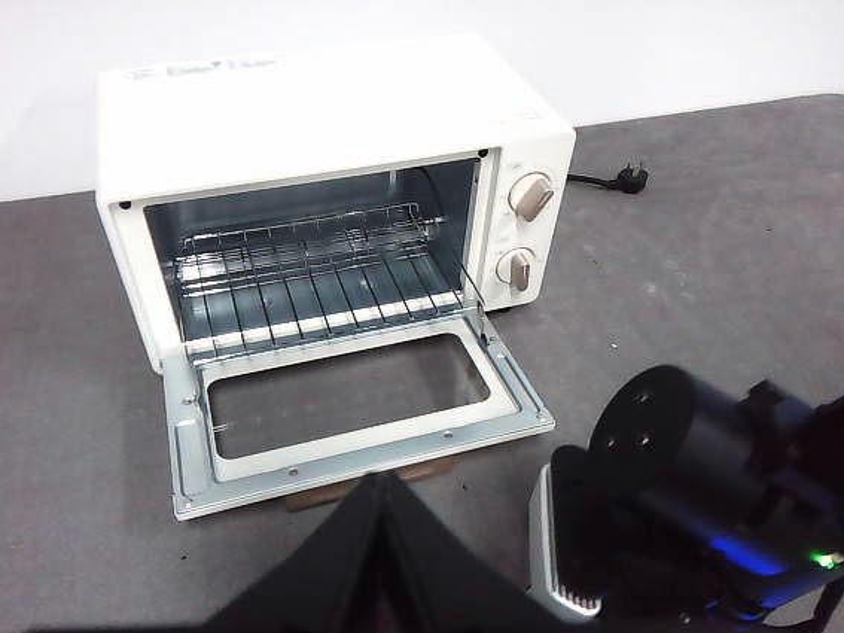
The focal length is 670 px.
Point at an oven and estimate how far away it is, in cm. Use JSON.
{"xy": [320, 216], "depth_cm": 71.0}
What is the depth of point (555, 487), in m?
0.379
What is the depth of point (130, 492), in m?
0.536
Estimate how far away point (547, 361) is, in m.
0.639
